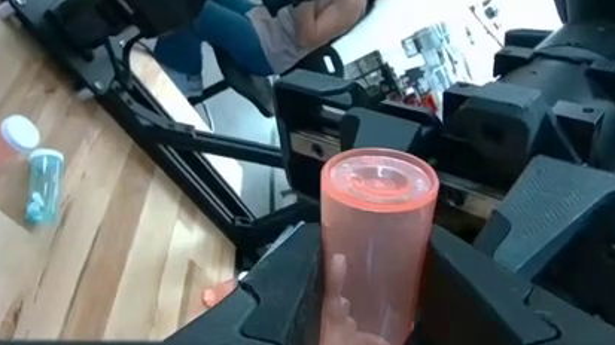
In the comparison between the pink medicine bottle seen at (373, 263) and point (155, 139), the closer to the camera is the pink medicine bottle seen at (373, 263).
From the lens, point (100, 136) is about fifty-four centimetres away.
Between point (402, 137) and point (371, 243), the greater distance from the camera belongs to point (402, 137).
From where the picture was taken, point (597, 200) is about eleven centimetres away.
